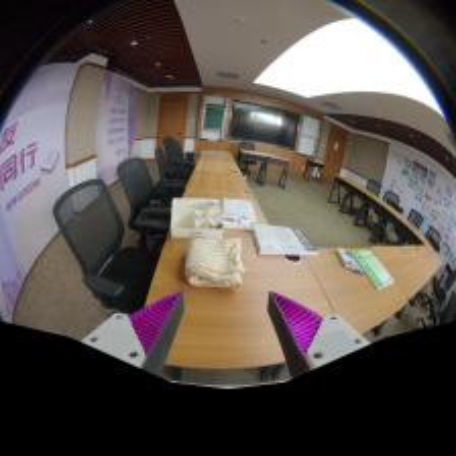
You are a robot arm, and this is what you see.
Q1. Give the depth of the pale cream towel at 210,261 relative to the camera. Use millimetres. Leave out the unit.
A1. 545

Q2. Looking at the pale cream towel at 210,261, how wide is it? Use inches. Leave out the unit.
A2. 6.7

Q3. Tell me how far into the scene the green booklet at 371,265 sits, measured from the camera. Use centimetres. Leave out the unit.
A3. 68.5

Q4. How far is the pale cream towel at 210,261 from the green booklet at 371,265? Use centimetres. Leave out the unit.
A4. 82.3

